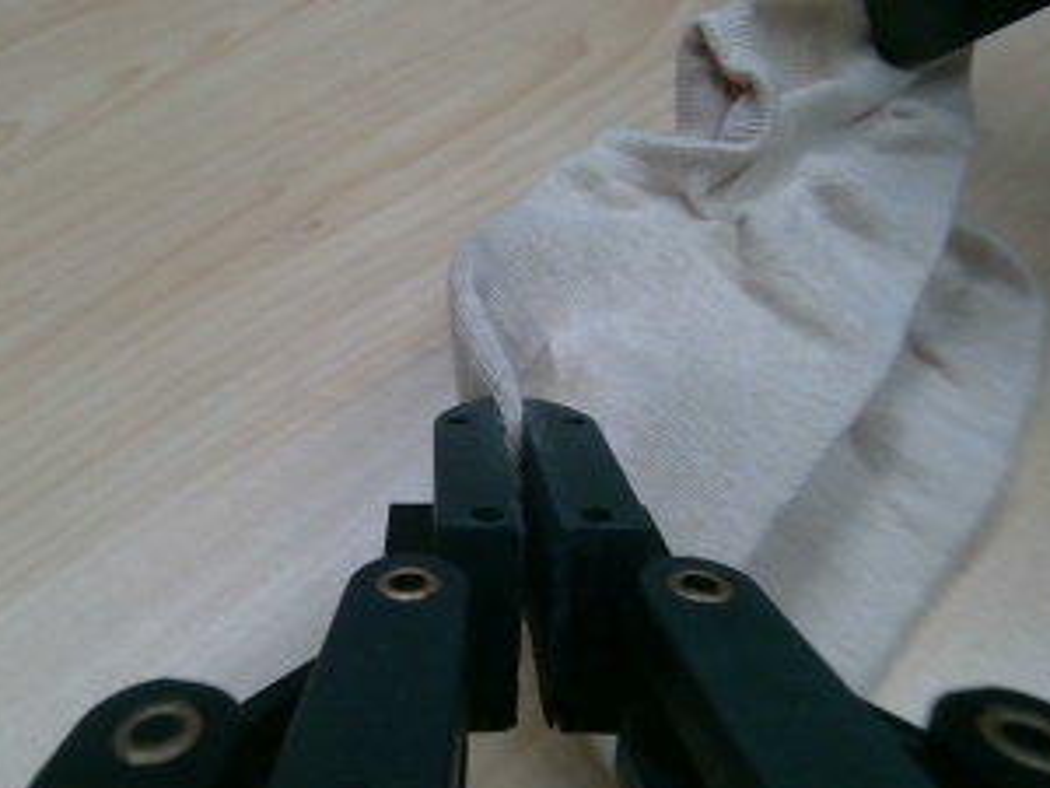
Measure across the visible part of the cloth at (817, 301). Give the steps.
True size ~ 12.1 cm
Endpoints: (597, 141), (1013, 445)
Apparent size = sqrt((1013 - 597)**2 + (445 - 141)**2) = 515 px
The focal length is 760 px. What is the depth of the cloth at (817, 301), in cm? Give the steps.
Distance from the camera = focal length * true size / apparent size = 760 * 12.1 / 515 = 17.9 cm
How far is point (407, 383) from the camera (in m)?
0.19
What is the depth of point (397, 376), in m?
0.19
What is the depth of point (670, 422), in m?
0.14
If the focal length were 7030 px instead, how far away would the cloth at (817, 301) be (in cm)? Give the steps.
Distance from the camera = focal length * true size / apparent size = 7030 * 12.1 / 515 = 165.2 cm
